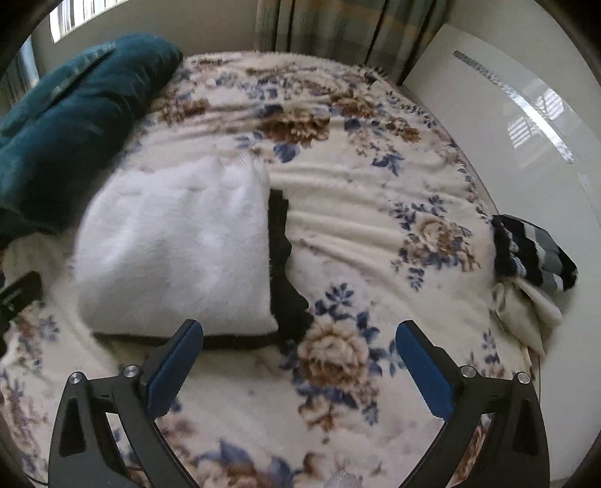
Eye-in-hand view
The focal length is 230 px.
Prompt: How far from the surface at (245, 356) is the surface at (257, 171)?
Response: about 24.8cm

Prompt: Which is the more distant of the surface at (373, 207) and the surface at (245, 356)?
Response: the surface at (373, 207)

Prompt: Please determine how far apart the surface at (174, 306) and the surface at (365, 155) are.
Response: about 44.5cm

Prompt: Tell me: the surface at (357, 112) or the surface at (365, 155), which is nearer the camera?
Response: the surface at (365, 155)

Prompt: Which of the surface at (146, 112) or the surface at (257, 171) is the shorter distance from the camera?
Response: the surface at (257, 171)

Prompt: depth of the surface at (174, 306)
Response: about 20.2cm

